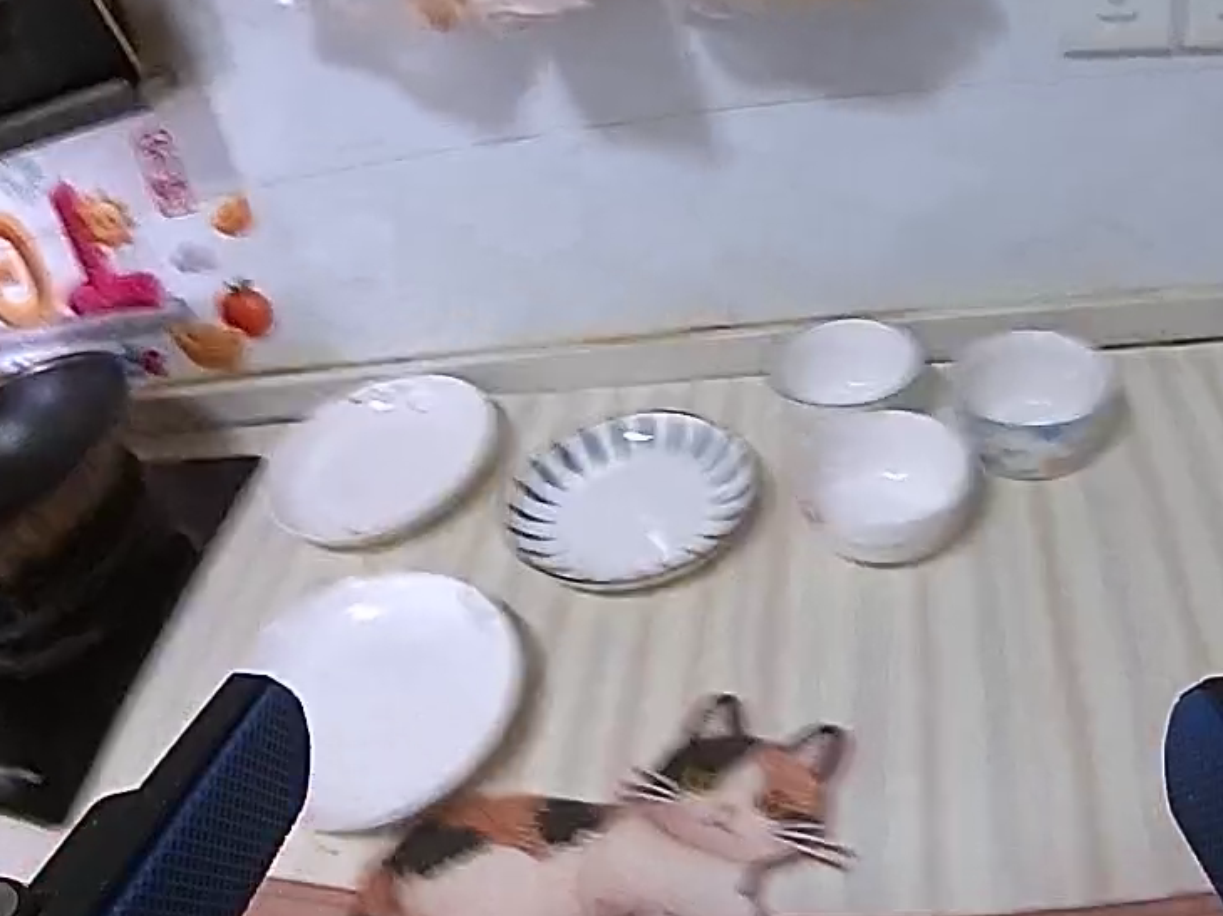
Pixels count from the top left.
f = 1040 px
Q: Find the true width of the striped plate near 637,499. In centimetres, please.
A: 18.7cm.
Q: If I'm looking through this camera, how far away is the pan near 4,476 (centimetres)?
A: 76.0cm.
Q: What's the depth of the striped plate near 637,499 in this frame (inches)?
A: 30.0in.
